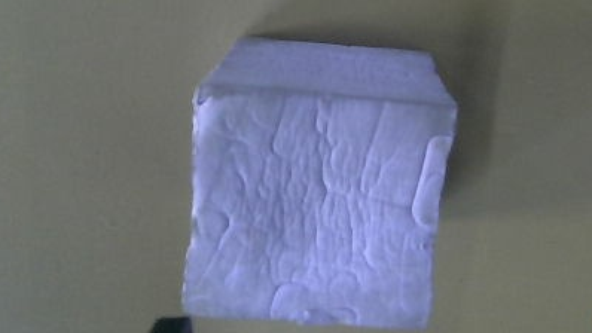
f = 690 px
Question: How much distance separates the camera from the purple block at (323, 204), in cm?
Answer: 15.7

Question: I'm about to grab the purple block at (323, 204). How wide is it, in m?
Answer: 0.056

